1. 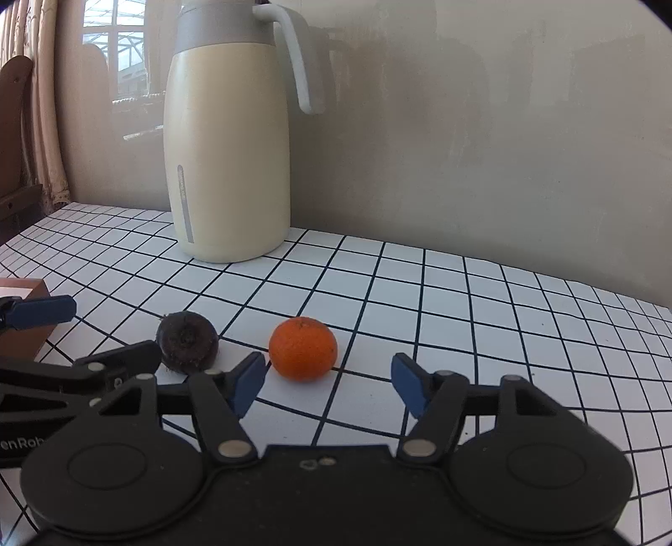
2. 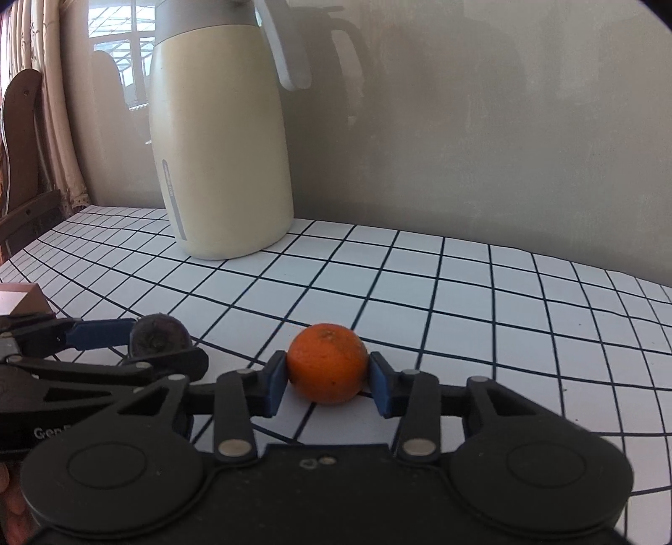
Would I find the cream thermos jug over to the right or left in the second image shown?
left
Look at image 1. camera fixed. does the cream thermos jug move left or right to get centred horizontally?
right
